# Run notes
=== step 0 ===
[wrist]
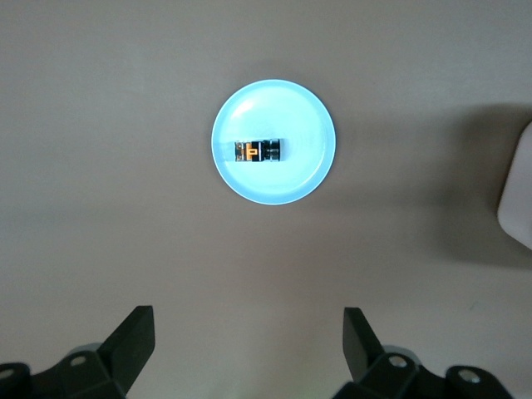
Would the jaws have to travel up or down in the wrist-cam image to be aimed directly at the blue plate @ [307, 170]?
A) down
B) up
B
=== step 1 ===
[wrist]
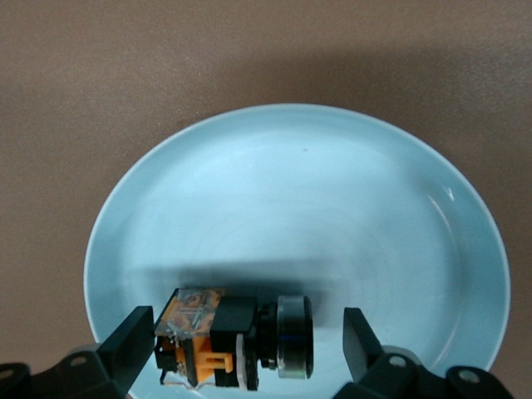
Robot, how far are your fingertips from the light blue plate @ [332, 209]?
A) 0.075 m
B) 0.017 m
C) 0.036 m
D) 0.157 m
A
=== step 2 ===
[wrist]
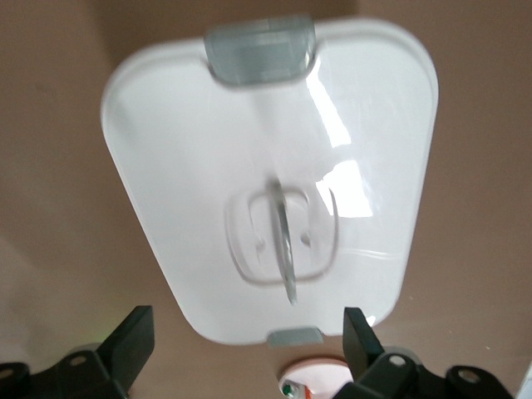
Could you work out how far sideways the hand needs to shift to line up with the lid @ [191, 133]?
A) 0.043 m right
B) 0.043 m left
B
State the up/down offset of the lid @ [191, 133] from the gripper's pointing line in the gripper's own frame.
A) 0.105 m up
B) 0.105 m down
A
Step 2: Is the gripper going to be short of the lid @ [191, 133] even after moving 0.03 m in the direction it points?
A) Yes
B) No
A
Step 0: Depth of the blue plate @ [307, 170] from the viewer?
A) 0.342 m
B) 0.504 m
B
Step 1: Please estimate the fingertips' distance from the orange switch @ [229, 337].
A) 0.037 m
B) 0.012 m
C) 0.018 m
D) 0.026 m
A
